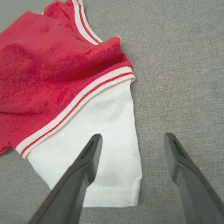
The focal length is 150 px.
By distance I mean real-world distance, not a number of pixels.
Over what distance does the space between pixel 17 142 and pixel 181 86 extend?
7.42 inches

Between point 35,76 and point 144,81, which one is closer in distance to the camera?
point 144,81

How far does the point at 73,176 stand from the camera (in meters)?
0.072

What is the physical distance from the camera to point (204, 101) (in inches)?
4.64

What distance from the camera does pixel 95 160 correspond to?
0.288 feet

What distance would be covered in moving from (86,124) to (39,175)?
0.075 meters

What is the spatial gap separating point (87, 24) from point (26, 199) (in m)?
0.232

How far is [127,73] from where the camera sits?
0.153 meters

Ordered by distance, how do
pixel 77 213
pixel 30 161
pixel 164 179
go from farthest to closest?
pixel 30 161 → pixel 164 179 → pixel 77 213

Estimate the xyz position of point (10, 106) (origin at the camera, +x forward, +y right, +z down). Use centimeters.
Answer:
(18.4, -11.2, -0.6)

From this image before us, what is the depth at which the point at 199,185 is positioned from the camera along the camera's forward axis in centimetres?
6.2

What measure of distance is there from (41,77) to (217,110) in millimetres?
177

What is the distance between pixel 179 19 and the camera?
16.2 centimetres

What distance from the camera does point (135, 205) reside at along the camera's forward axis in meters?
0.121

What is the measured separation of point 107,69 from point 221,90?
10.8cm

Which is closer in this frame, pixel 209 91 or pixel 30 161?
pixel 209 91

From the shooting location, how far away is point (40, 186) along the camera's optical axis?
0.170 meters

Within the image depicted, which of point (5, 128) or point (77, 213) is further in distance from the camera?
point (5, 128)

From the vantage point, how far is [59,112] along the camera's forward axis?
0.587ft

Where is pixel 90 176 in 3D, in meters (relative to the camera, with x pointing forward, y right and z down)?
(0.081, -0.012, 0.034)

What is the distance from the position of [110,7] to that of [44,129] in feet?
0.609

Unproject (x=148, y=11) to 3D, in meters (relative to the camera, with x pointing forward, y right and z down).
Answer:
(0.187, 0.045, -0.121)

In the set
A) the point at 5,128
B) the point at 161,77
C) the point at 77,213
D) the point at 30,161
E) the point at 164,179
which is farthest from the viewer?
the point at 5,128
